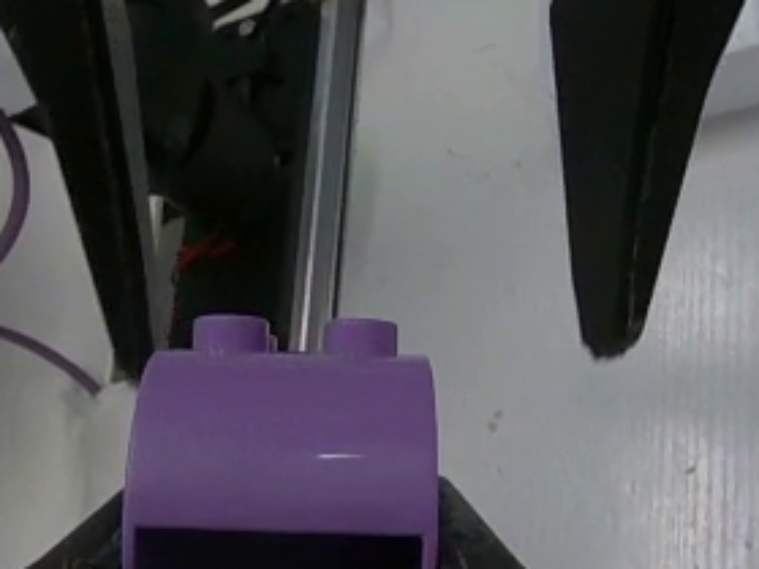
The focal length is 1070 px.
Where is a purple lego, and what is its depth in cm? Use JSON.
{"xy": [284, 466], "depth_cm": 10.7}
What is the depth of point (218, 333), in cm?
12.3
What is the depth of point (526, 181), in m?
0.470
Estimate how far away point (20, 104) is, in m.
0.442
